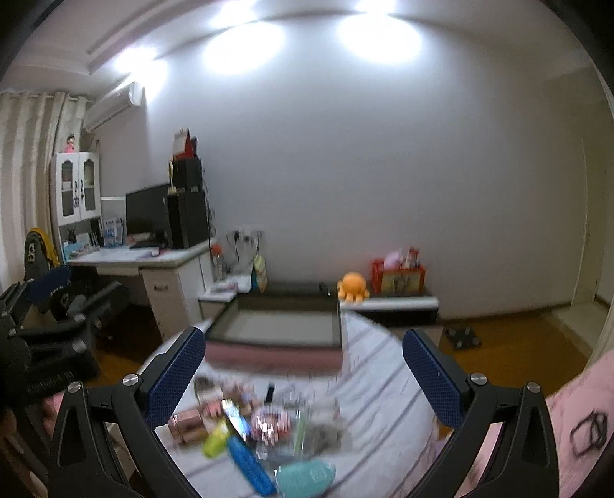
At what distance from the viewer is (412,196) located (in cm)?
140.3

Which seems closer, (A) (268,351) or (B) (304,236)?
(A) (268,351)

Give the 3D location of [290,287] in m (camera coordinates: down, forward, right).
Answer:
(0.161, 1.568, -0.076)

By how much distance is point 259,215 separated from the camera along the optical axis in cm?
156.4

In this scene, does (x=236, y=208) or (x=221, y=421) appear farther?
(x=236, y=208)

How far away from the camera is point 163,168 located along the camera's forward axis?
154.7cm

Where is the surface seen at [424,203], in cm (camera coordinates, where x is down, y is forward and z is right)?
(-40.0, 140.3, 81.8)

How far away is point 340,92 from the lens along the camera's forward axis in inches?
49.45

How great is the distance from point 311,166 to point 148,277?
4.009 ft

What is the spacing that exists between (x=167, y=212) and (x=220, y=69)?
3.869 ft

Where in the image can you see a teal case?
[306, 474]

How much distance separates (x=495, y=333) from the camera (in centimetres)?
138.6

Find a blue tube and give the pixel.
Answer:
(249,464)

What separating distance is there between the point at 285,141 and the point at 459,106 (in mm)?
1324

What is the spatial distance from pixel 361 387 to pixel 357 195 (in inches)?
50.92

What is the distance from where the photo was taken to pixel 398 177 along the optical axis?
4.529 ft

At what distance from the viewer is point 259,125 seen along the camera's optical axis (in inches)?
54.48

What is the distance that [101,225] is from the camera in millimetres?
1760

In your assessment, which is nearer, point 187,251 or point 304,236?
point 187,251
